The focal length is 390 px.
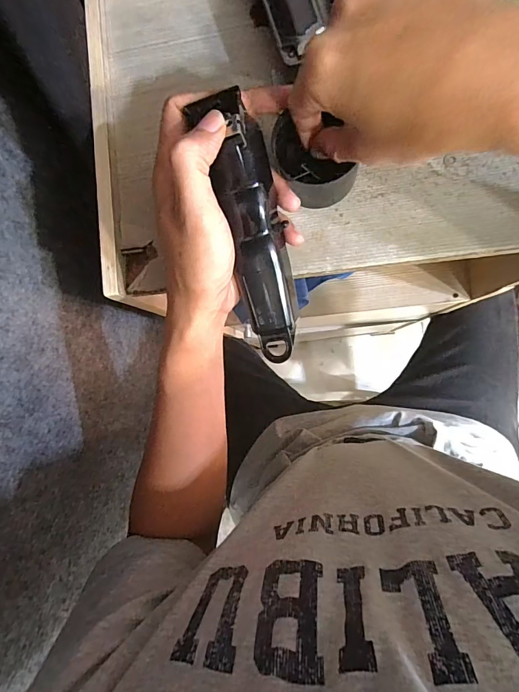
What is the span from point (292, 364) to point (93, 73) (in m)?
0.935

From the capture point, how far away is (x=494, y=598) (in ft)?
0.686

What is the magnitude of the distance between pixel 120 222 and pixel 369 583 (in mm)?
318

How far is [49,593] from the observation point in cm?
37.0

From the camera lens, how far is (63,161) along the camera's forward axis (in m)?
0.430

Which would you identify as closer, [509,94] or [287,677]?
[509,94]

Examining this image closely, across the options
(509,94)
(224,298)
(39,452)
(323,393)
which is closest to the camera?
(509,94)

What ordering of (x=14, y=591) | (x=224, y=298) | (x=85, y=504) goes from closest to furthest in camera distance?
(x=224, y=298), (x=14, y=591), (x=85, y=504)

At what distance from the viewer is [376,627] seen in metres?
0.205

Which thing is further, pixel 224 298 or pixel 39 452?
pixel 39 452

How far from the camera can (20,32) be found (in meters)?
0.337

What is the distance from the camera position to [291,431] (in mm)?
579

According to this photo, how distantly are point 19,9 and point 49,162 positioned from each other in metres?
0.131

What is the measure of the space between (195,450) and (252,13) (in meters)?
0.362

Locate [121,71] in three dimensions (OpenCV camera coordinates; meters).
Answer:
(-0.116, -0.232, 0.328)

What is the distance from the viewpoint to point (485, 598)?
0.691 ft

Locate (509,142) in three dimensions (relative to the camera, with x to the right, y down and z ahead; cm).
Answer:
(10.8, -8.8, 16.8)

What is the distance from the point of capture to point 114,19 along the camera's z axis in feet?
1.071

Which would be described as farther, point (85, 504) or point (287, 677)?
point (85, 504)

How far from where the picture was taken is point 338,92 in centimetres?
19.0

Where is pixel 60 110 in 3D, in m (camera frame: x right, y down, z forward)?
(-0.202, -0.239, 0.395)

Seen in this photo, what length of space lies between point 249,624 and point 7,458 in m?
0.251

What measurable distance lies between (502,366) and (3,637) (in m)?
0.679
